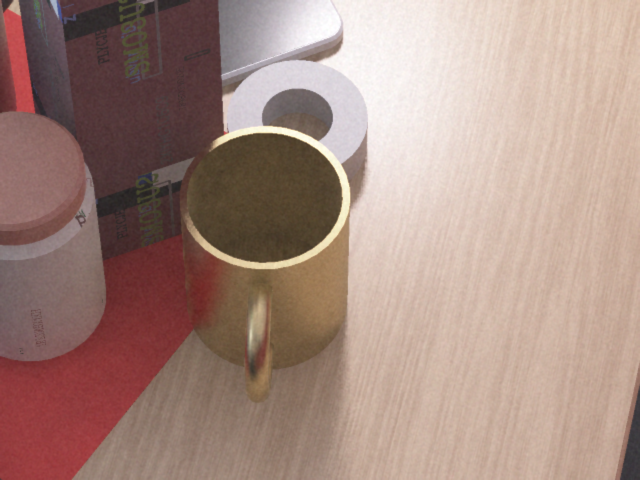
Measure how far the mug @ (265, 221) and the surface at (273, 220) are from each other. (in cm)
=> 0.4 cm
Tell me how far into the scene the mug @ (265, 221) sits, measured from the camera. (in cm)
=> 119.4 cm
I want to know how far the surface at (3, 25) is from the surface at (124, 418). (in cm)
=> 18.1 cm
Camera distance of the surface at (273, 220)? (in cm)
=> 119.3 cm
What's the distance from my viewpoint to the surface at (124, 418)? (in cm)
=> 115.8 cm
In this picture, how far from the camera is the surface at (273, 74)? (in cm)
=> 123.0 cm
